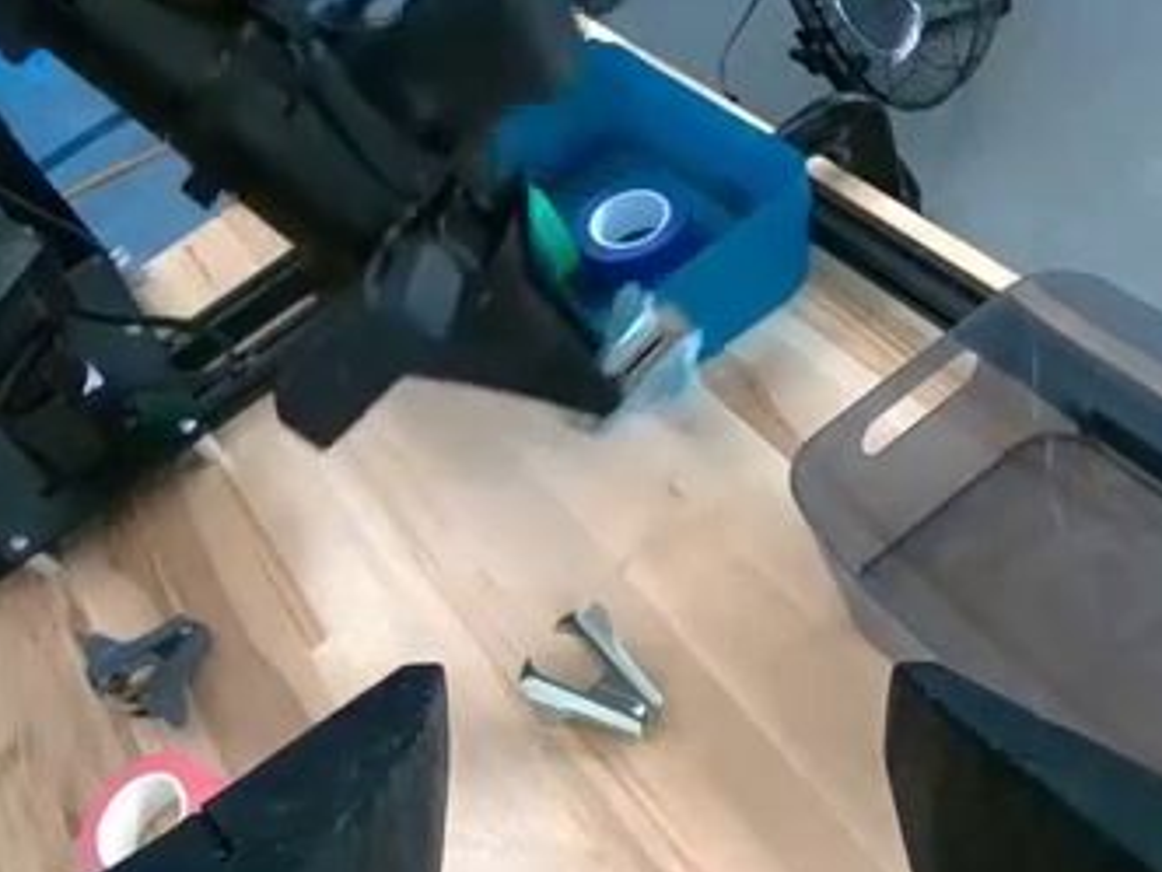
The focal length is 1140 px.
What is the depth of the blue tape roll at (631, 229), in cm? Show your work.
True size ≈ 5.4 cm
Edges: (580, 242), (684, 227)
Apparent size = √((684 − 580)² + (242 − 227)²) = 105 px
Distance = focal length × true size ÷ apparent size = 1140 × 5.4 ÷ 105 = 58.6 cm
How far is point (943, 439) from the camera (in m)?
0.461
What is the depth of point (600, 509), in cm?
52.1
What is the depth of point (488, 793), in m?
0.456
